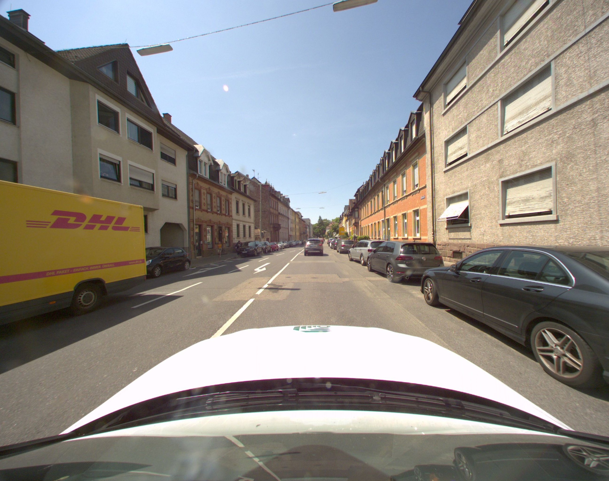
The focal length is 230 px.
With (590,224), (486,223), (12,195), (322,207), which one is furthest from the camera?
(322,207)

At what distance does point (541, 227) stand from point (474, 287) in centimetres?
567

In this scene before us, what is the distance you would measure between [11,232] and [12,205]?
458mm

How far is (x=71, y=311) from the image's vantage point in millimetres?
4959

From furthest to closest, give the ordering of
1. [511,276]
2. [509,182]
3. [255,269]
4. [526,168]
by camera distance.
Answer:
[255,269]
[509,182]
[526,168]
[511,276]

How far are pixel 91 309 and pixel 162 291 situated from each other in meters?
2.14

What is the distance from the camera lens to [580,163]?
233 inches

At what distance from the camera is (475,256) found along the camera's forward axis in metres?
4.03

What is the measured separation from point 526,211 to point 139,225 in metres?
12.3

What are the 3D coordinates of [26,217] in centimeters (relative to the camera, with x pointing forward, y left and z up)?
(415, 514, 38)

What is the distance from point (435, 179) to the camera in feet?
43.2

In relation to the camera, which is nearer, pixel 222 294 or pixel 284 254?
pixel 222 294

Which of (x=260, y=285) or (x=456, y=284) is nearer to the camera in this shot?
(x=456, y=284)

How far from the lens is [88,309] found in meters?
5.21

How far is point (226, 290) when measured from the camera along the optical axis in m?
6.95

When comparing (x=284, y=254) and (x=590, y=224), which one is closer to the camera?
(x=590, y=224)

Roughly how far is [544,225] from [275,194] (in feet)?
173

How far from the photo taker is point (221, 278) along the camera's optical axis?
30.9ft

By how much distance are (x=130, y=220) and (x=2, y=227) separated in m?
2.67

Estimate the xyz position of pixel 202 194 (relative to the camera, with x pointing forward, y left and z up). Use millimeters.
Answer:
(22473, 10513, 4334)

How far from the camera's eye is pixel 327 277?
875 cm

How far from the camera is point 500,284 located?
125 inches

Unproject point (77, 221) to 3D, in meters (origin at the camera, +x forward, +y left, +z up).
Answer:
(5.02, 5.10, 0.38)
